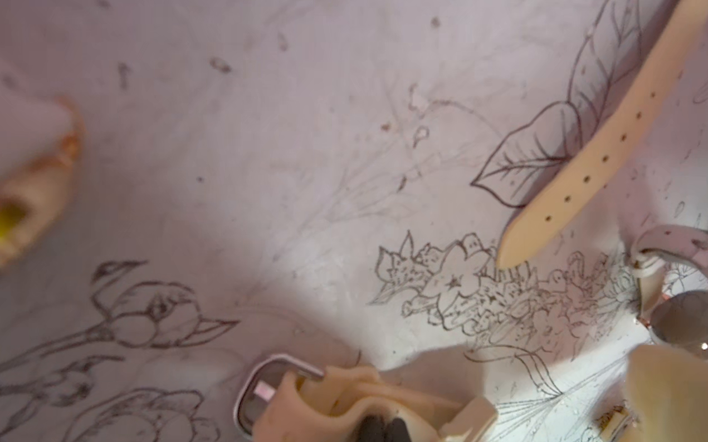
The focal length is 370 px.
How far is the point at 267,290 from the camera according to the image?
0.259ft

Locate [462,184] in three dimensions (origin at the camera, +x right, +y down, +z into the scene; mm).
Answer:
(27, -8, 91)

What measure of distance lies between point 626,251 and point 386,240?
0.108 m

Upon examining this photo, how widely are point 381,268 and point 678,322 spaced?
135mm

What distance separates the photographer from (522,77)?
3.44 inches

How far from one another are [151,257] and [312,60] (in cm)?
4.2

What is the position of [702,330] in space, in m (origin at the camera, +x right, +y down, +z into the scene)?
(0.130, 0.038, 0.128)

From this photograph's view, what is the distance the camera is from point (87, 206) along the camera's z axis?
6.2cm

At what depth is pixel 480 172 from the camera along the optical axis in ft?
0.301

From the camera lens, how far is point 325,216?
0.258 feet

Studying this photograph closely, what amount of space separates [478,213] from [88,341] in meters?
0.086

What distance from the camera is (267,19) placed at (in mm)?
63

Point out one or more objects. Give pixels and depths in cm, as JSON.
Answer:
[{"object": "long cream strap", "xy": [629, 123], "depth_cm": 9.5}, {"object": "round grey dial", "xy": [690, 318], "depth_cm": 13.5}]

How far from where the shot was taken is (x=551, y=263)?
4.59 inches

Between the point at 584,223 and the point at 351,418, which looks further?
the point at 584,223

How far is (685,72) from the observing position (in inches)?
4.46

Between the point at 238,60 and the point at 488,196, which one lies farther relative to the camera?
the point at 488,196
